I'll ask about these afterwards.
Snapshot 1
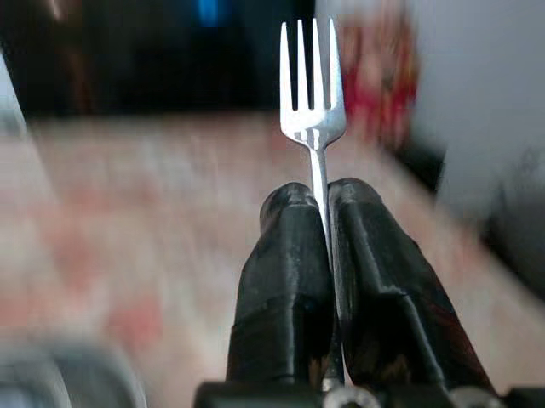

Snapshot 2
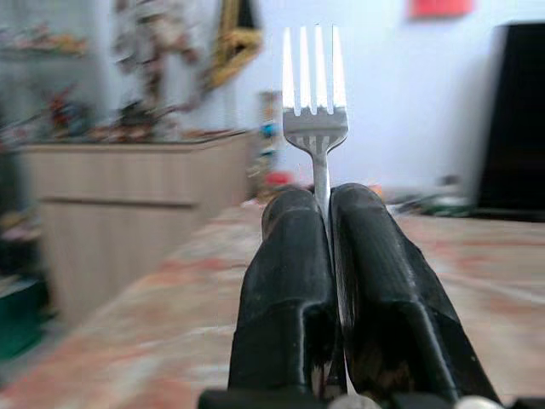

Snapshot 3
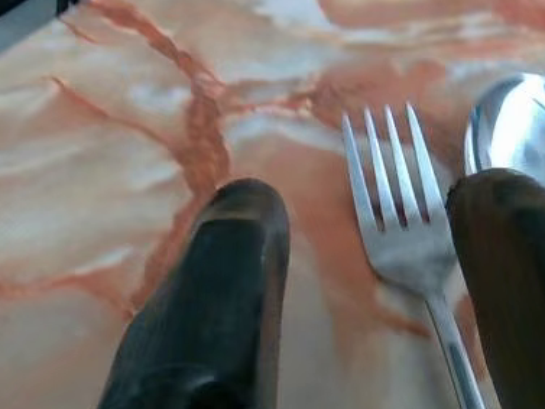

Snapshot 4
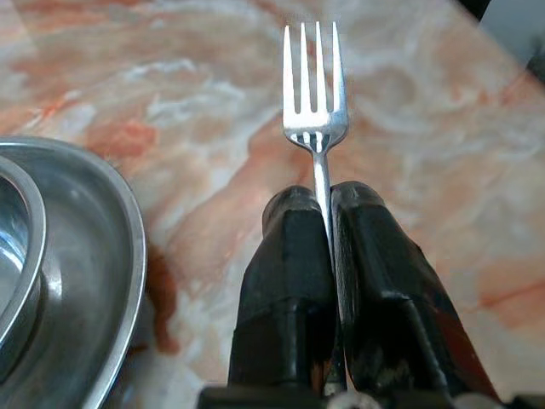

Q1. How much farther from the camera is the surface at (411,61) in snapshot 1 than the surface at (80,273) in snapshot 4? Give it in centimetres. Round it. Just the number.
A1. 97

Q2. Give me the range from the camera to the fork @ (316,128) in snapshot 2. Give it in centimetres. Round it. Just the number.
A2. 11

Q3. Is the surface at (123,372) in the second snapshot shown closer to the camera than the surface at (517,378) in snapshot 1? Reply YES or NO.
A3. NO

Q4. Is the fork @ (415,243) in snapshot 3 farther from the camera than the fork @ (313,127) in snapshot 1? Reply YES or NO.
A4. YES

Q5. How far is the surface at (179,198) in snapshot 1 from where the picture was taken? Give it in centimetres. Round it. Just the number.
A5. 47

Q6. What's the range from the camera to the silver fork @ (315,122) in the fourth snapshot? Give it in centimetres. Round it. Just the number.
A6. 12

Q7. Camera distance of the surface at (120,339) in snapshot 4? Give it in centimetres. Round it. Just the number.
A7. 12

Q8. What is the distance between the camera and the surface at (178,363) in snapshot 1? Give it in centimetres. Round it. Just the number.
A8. 24

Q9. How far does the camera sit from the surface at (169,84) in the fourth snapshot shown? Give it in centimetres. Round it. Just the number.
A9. 28

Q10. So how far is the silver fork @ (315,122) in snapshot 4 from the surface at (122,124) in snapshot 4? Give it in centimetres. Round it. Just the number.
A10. 18

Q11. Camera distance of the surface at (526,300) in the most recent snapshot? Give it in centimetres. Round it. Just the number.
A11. 16

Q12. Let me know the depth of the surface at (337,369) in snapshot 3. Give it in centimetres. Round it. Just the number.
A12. 13

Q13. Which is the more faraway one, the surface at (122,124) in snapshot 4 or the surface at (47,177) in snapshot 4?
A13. surface at (122,124) in snapshot 4

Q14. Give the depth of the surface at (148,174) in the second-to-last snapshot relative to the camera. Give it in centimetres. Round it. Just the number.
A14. 18

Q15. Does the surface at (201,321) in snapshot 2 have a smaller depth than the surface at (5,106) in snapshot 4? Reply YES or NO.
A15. NO

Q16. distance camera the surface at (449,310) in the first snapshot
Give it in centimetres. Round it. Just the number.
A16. 6

